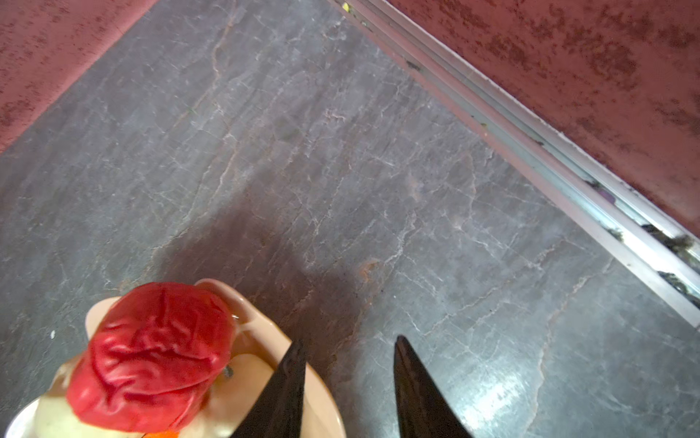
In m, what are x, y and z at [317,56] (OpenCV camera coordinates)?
(-0.030, -0.154, 0.260)

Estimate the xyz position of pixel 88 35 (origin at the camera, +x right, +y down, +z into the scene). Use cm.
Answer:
(-36.2, -23.3, 34.5)

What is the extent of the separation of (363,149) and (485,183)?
10.6cm

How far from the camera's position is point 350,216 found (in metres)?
0.217

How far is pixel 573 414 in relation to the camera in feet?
0.519

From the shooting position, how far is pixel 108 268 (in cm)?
26.5

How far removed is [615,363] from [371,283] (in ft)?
0.534

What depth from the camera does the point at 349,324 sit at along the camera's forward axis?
198 millimetres

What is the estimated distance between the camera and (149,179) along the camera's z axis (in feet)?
0.912

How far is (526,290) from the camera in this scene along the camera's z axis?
0.177 metres

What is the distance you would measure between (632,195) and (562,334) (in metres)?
0.142

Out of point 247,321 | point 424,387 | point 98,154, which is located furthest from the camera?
point 98,154

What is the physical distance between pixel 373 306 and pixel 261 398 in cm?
14.1

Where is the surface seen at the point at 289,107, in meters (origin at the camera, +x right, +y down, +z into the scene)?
(-0.058, -0.102, 0.255)

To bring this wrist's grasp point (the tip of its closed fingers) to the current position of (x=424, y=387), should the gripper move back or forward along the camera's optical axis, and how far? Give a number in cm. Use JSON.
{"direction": "back", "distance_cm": 2.5}

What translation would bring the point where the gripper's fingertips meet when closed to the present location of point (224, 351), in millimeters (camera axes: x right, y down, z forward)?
(-66, 21, 41)

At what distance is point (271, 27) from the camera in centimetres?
28.3

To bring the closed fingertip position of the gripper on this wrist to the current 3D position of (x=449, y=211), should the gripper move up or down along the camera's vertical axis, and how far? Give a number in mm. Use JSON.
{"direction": "up", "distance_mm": 52}

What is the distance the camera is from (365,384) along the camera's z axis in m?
0.186

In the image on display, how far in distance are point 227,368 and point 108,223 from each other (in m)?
0.244

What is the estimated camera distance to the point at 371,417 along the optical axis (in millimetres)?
180

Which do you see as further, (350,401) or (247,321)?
(350,401)

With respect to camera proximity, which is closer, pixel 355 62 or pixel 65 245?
pixel 355 62

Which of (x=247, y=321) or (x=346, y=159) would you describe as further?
(x=346, y=159)

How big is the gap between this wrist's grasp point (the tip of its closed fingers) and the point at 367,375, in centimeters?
11.5

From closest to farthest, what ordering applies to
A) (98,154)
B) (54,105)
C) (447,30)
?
(447,30)
(98,154)
(54,105)

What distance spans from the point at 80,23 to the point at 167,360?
0.464 m
